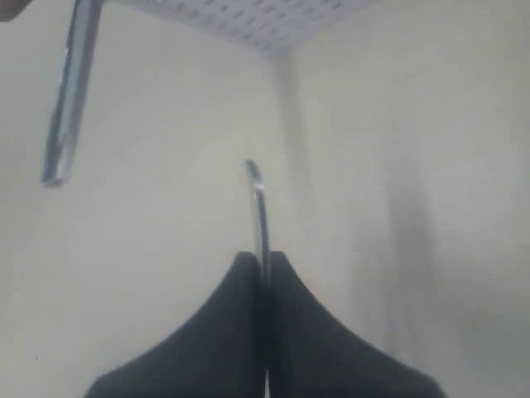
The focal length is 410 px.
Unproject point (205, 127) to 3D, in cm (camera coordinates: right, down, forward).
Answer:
(-3.4, -3.1, 23.8)

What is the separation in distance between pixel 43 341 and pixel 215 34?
27.6 cm

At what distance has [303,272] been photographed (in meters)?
0.187

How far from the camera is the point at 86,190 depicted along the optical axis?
30.6cm

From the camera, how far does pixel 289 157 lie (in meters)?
0.198

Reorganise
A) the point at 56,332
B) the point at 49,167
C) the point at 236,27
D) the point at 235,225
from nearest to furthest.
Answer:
1. the point at 49,167
2. the point at 236,27
3. the point at 235,225
4. the point at 56,332

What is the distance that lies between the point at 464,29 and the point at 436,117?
0.114 ft

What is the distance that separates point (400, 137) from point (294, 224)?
0.062 metres

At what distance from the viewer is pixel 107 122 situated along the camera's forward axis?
30.1 cm

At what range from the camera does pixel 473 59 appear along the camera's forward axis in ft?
0.505

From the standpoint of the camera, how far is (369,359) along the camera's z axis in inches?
2.50

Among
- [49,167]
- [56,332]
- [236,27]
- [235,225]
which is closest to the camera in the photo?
[49,167]

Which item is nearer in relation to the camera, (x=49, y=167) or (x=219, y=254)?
(x=49, y=167)

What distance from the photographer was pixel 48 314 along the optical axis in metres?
0.317

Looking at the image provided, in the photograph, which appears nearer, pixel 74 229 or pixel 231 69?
pixel 231 69

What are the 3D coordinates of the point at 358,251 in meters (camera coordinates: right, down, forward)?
(0.040, 0.030, 0.172)

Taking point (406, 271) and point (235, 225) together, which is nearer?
point (406, 271)

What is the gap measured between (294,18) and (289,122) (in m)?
0.048

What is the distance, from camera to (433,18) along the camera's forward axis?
0.165m

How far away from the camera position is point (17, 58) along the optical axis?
1.337 ft

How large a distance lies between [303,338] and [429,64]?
13.2cm

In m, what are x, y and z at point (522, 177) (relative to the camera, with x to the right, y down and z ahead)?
(0.088, -0.001, 0.140)
